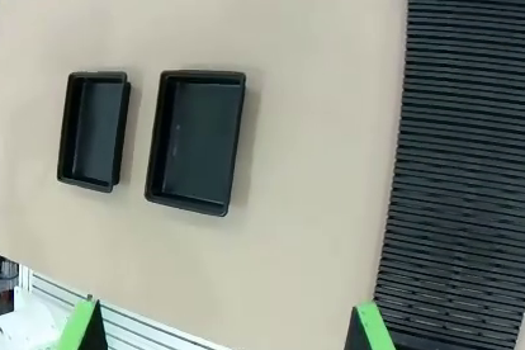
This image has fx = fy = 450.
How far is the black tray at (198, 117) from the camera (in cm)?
61.5
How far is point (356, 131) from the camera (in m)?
0.522
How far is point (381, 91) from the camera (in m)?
0.505
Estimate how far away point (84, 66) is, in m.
0.767
